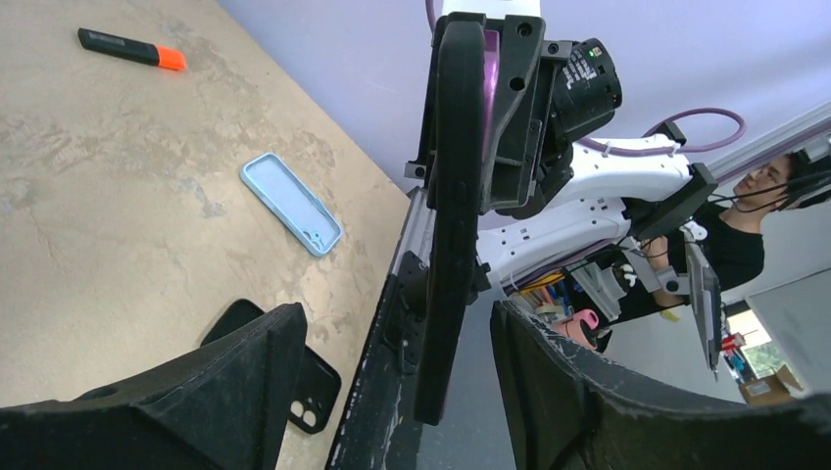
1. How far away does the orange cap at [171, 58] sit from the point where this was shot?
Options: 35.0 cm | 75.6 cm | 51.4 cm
51.4 cm
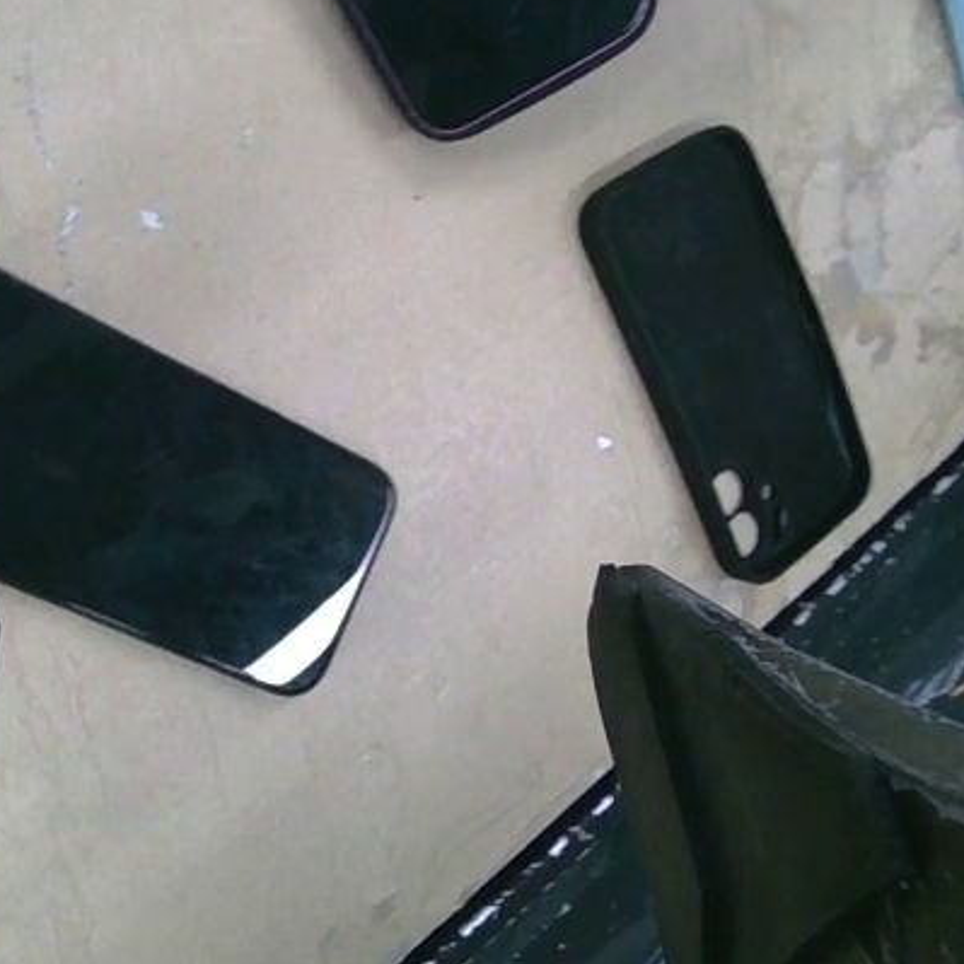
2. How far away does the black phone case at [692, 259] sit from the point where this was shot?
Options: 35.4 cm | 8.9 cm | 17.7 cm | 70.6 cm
35.4 cm
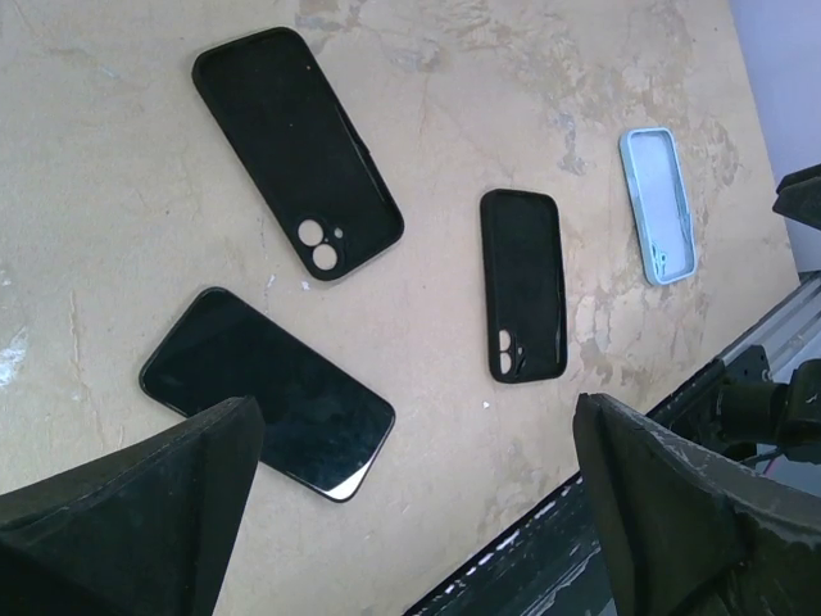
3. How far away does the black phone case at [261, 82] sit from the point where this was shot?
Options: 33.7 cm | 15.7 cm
33.7 cm
